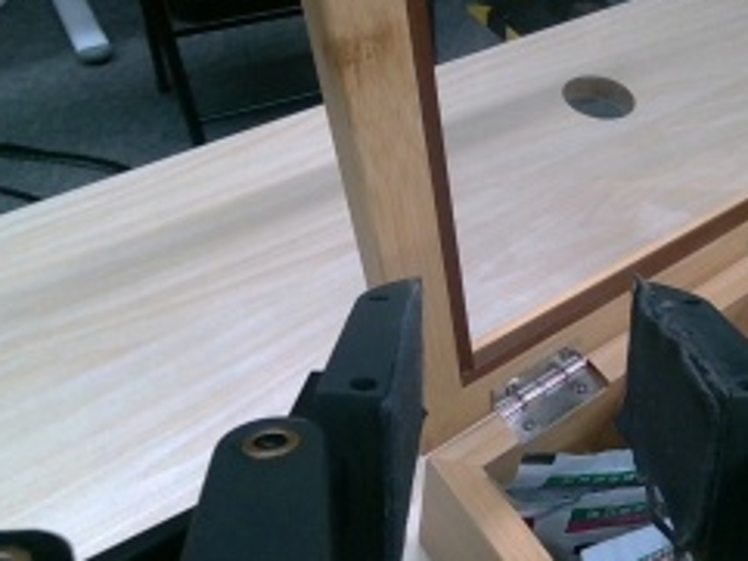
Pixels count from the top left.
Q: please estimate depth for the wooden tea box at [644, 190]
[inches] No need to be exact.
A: 9 in.
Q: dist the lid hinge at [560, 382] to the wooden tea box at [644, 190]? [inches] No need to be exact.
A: 3 in.
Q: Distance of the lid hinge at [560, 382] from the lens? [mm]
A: 223 mm.
